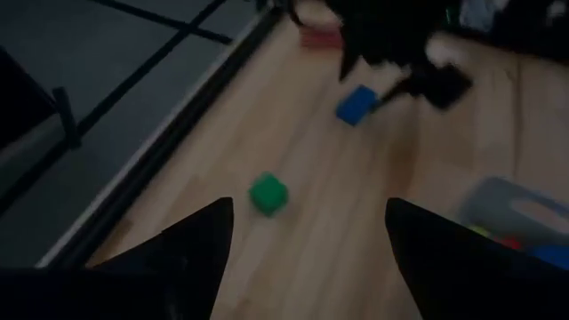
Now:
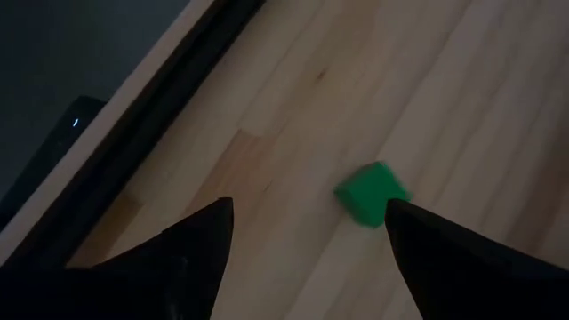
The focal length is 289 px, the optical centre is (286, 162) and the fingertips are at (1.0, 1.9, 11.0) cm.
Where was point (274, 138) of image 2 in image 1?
[213, 176]
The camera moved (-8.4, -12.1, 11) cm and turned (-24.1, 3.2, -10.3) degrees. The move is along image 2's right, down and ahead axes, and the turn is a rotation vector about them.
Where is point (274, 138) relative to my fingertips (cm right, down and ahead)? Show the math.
Same point in image 1: (213, 176)
Lens distortion: small
Without the rotation = (213, 176) rotated by (24.1, -3.2, 10.3) degrees = (199, 32)
Disparity in y = 32 - 138 = -106 px
Pixels from centre = 32 - 162 = -130 px
Depth = (focal length × move down - pixels from centre × move ahead) / disparity = (289 × (-12.1) - (-130) × 11) / (-106) = (-3496.9 - (-1430)) / (-106) = -2066.9 / (-106) = 19.5 cm
Right of the camera = (x - centre x) × depth / focal length = (274 - 286) × 19.5 / 289 = -0.8 cm
Down from the camera = (y - centre y) × depth / focal length = (138 - 162) × 19.5 / 289 = -1.6 cm
Offset = (right, down, depth) - fingertips = (-0.8, -1.6, 19.5) - (1.0, 1.9, 11.0) = (-1.8, -3.5, 8.5) cm
Between the fingers? no
